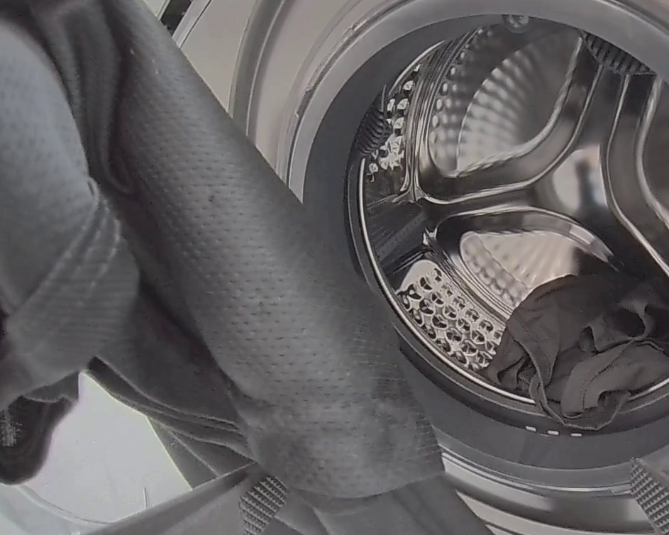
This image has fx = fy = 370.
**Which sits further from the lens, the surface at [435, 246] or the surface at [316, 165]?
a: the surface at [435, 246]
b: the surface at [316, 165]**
a

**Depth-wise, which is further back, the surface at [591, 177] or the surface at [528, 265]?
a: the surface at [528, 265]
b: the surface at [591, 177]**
a

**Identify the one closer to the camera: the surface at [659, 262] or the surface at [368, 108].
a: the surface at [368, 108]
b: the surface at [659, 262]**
a

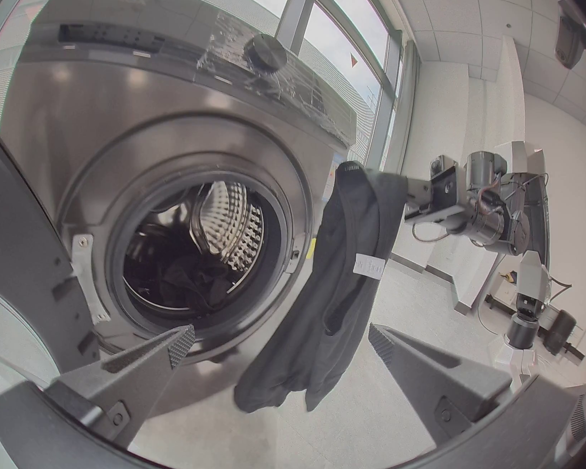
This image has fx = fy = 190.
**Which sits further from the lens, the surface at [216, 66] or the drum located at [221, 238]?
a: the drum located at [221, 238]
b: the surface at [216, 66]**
a

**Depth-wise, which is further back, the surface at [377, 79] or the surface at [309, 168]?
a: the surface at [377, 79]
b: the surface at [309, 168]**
a

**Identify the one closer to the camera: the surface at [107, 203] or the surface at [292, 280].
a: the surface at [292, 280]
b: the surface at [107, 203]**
b

